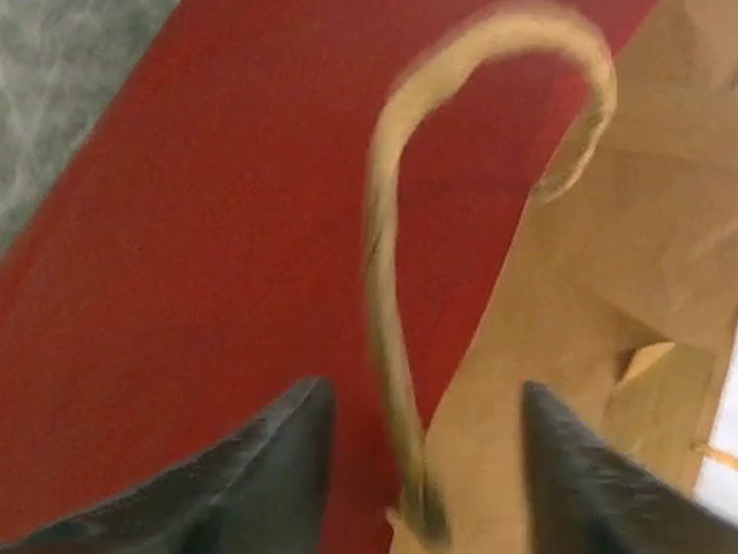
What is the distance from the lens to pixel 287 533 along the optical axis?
0.115 metres

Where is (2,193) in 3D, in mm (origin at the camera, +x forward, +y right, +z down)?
(355, -162, -37)

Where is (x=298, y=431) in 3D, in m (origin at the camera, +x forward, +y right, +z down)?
(0.121, -0.011, 0.025)

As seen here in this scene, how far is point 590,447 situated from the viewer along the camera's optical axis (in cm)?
10.6

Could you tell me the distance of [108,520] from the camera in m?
0.083

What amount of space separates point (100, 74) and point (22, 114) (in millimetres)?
42

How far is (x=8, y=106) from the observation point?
13.94 inches

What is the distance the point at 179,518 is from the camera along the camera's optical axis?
0.083m

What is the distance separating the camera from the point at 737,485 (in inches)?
33.94

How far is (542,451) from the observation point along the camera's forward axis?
116mm

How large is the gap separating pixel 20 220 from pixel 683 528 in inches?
13.58

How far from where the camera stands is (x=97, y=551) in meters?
0.070
